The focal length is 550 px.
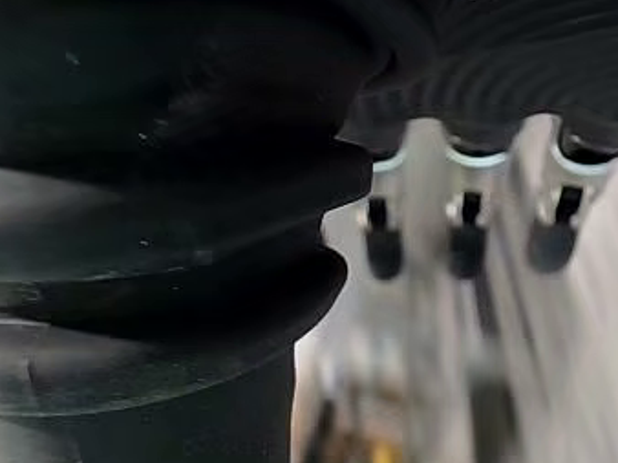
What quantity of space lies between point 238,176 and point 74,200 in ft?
0.04

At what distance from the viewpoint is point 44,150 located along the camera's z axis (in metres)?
0.05

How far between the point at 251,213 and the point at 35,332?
2.3 centimetres

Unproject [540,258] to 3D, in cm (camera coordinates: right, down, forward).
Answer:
(8.3, 0.9, 19.0)

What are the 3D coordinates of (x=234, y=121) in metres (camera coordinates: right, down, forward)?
(-0.006, -0.009, 0.052)

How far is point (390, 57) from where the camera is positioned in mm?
61

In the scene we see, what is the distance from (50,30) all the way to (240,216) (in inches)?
0.72

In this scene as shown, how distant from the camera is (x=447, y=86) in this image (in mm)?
80

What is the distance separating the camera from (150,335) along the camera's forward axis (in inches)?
2.11

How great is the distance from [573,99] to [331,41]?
47 millimetres

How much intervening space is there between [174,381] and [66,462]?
0.055 feet

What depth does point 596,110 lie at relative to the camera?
3.37 inches

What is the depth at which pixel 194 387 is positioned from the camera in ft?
0.17

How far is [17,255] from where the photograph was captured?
0.168ft

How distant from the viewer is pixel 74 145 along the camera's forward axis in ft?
0.16

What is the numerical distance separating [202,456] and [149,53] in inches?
1.57

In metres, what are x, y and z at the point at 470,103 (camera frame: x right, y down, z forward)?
(0.024, -0.018, 0.082)

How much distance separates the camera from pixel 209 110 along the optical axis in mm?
50
